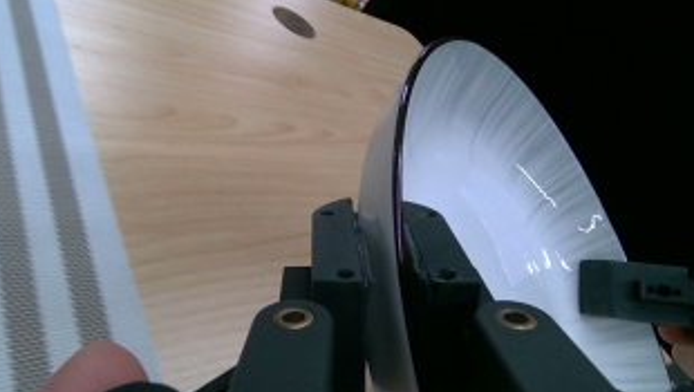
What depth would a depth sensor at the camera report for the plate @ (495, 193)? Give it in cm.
20.0
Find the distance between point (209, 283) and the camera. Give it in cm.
22.6
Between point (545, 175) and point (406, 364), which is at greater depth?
point (545, 175)
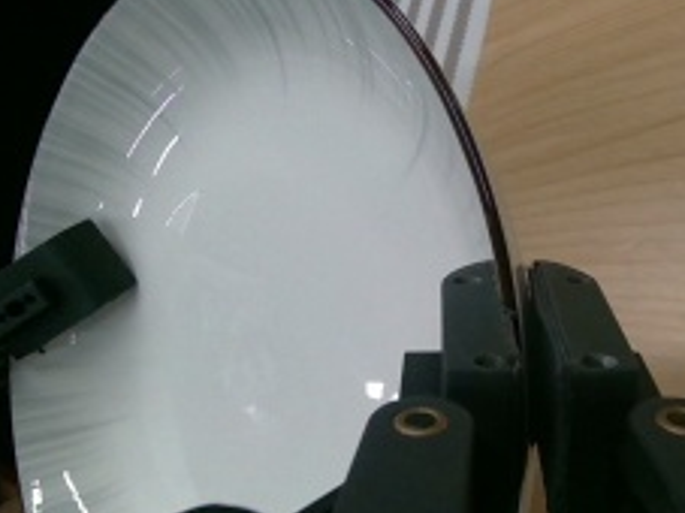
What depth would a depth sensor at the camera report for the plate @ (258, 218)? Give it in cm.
18.0
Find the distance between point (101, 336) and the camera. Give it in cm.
21.3
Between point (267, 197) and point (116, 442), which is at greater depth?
point (116, 442)
